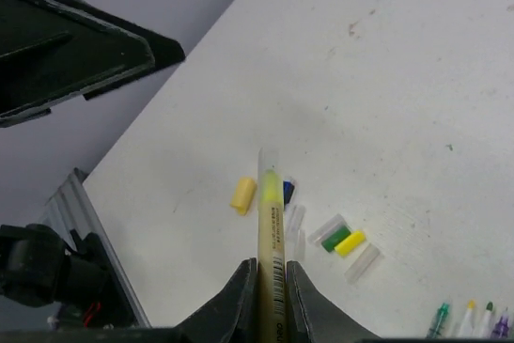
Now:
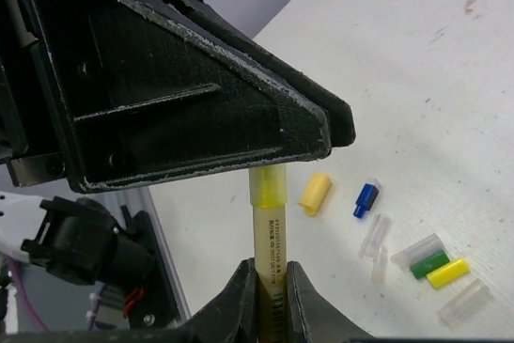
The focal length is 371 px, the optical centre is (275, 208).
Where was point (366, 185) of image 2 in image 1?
[284, 182]
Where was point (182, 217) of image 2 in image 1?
[131, 233]
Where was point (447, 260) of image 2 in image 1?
[349, 233]
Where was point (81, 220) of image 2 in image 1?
[31, 242]
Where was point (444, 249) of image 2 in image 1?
[347, 225]
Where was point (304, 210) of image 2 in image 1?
[236, 211]
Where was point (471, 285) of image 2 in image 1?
[366, 249]
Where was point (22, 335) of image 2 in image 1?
on the gripper
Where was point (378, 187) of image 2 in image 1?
[293, 183]
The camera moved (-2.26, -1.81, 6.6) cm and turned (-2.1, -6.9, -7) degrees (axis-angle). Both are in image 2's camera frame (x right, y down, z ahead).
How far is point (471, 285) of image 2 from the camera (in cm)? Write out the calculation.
Match in image 1: (366, 249)
Lens distortion: small
Without the rotation = (366, 249) rotated by (2.1, 6.9, 7) degrees = (409, 250)
Shift in x = 409 - 471 = -62 px
Pixels from centre = 409 - 275 = 134 px
Depth = (focal length · move right - pixels from centre · move ahead) / shift = (371 · (-2.26) - 134 · 6.6) / (-62) = (-838.46 - 884.4) / (-62) = -1722.86 / (-62) = 27.8 cm
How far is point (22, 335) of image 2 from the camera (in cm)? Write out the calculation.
Match in image 1: it moves with the camera, so can't triangulate
Depth ≈ 3.5 cm
